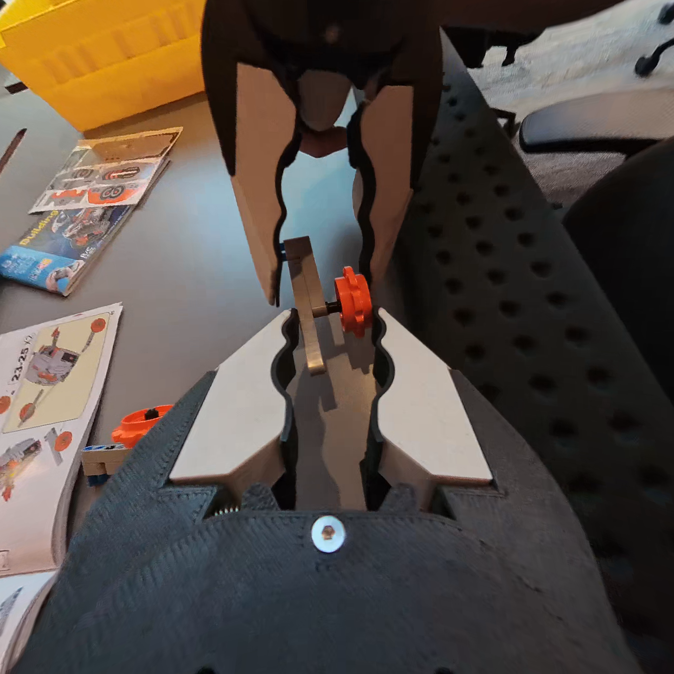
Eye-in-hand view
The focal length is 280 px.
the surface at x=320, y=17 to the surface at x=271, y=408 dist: 0.15 meters
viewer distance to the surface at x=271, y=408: 0.08 meters
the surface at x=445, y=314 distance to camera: 0.16 meters
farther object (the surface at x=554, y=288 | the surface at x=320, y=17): the surface at x=554, y=288
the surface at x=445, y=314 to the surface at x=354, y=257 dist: 0.09 meters
